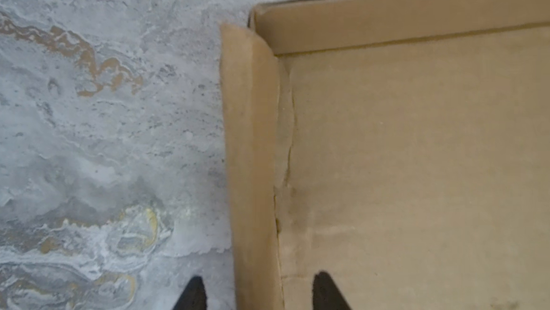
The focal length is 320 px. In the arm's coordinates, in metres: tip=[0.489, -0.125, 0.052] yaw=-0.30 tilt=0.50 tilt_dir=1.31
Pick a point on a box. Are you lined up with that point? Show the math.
Box: pixel (474, 134)
Spot straight below the gripper: (255, 295)
Error right in the picture: about 0.089 m
Error up in the picture: about 0.043 m
Picture right, in the arm's axes = (cos(yaw), sin(yaw)) = (cos(-0.30), sin(-0.30)) = (0.955, -0.296)
Picture up, in the arm's axes = (-sin(yaw), cos(yaw)) = (0.296, 0.955)
Move = error right * picture right + error up * picture up = 0.089 * (0.955, -0.296) + 0.043 * (0.296, 0.955) = (0.098, 0.015) m
Target = tip + move = (0.489, -0.125) + (0.098, 0.015) = (0.587, -0.110) m
Distance to move = sqrt(0.098^2 + 0.015^2) = 0.099 m
Lined up (within 0.02 m)? 0.099 >= 0.02, so no
